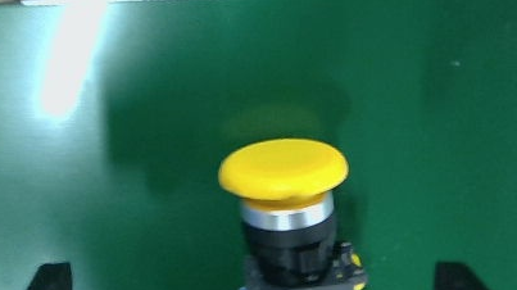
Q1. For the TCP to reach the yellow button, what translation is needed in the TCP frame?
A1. 1 cm to the right / 2 cm up / 2 cm forward.

